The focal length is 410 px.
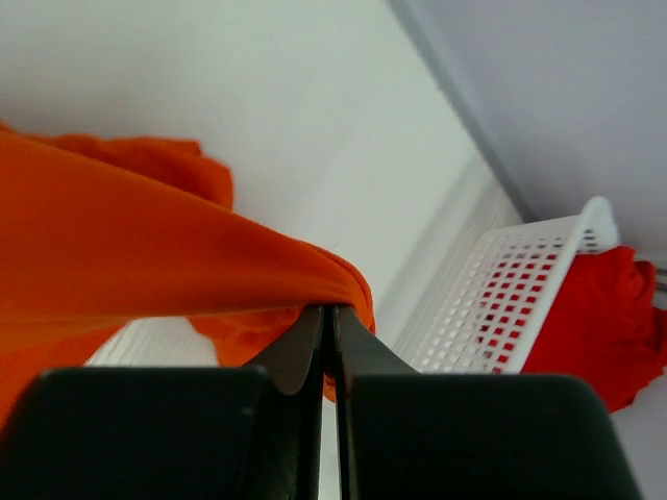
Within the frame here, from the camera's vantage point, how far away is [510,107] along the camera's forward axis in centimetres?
36.6

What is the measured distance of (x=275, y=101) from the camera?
250mm

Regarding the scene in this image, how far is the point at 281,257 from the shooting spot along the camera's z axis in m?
0.14

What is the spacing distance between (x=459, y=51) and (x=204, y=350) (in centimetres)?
30.4

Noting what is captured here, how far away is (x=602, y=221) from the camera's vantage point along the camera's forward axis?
13.57 inches

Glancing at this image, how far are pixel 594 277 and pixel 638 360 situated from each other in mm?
133

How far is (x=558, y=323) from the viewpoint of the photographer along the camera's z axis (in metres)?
0.42

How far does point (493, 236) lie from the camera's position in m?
0.39

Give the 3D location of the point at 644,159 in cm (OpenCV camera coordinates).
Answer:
(26.4, -7.7, 34.4)

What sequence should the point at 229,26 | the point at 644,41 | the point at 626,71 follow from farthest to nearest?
the point at 626,71 → the point at 644,41 → the point at 229,26

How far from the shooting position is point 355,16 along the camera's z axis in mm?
279

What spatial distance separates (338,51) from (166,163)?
0.487 ft

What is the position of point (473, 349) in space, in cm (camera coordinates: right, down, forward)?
(10.8, 7.8, 31.8)

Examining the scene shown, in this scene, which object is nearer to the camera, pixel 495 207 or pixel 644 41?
pixel 644 41

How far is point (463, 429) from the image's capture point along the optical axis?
0.03 meters

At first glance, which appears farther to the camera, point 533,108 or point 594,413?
point 533,108

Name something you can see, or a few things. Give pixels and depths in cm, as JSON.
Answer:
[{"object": "basket", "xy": [500, 302], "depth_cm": 32.6}]

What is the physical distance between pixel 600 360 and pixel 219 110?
1.463 feet
